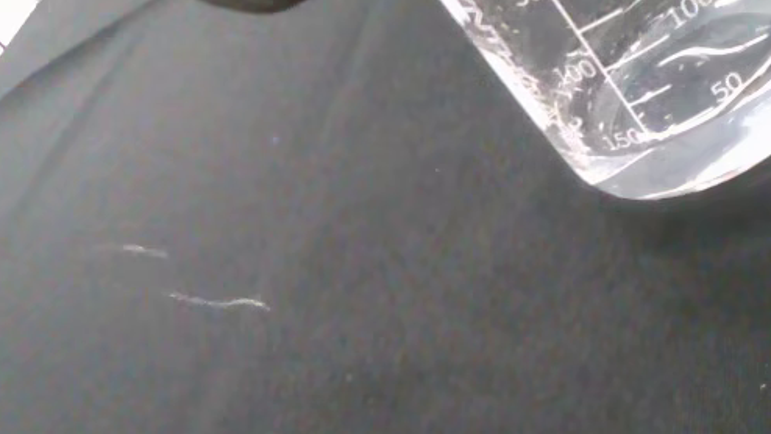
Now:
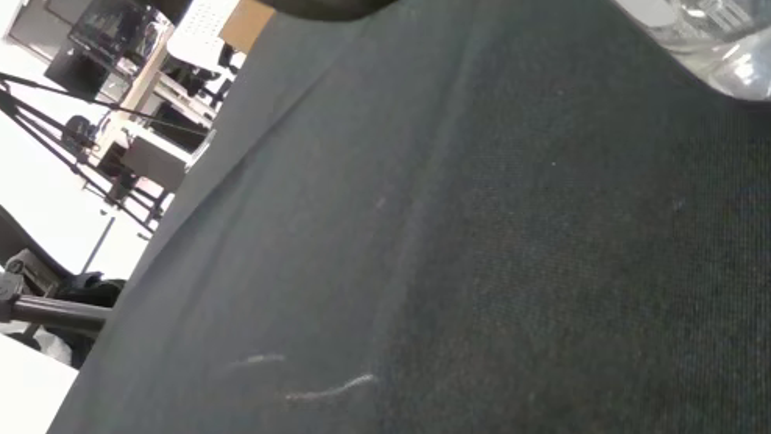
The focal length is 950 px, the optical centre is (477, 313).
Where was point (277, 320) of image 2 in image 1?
[159, 218]
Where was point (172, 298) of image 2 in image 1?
[27, 150]
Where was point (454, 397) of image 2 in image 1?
[335, 340]
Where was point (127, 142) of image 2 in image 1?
out of view
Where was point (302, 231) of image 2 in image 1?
[187, 135]
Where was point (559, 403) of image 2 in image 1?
[418, 368]
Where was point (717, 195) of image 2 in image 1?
[550, 247]
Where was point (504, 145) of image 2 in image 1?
[397, 134]
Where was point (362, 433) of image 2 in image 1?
[249, 348]
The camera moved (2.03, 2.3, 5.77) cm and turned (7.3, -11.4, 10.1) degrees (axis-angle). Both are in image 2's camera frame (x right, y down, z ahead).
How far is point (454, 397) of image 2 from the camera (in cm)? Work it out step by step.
Same point in image 1: (335, 340)
Lens distortion: small
With the camera's turn undone = (335, 340) rotated by (-7.3, 11.4, -10.1) degrees = (541, 469)
Shift in x = 541 - 454 = 87 px
Pixels from centre = 541 - 477 = 64 px
Depth = (focal length · move right - pixels from centre · move ahead) / shift = (950 · 2.03 - 64 · 5.77) / 87 = (1928.5 - 369.28) / 87 = 1559.22 / 87 = 17.9 cm
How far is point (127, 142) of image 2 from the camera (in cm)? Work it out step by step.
Same point in image 1: out of view, so can't triangulate
Depth by eye ≈ 528.9 cm
